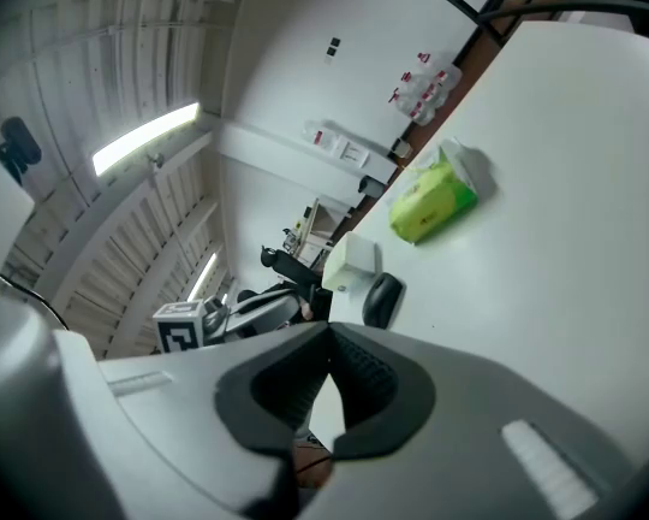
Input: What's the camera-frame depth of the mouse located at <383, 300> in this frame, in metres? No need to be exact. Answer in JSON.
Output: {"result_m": 0.30}
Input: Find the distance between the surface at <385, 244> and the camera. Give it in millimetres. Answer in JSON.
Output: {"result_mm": 401}
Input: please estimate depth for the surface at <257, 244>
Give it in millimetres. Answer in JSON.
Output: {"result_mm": 4226}
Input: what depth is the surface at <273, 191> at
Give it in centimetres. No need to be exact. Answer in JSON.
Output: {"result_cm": 303}
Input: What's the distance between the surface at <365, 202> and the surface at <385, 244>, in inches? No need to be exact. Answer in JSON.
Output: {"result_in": 97}
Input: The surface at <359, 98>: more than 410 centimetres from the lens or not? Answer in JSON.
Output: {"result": false}
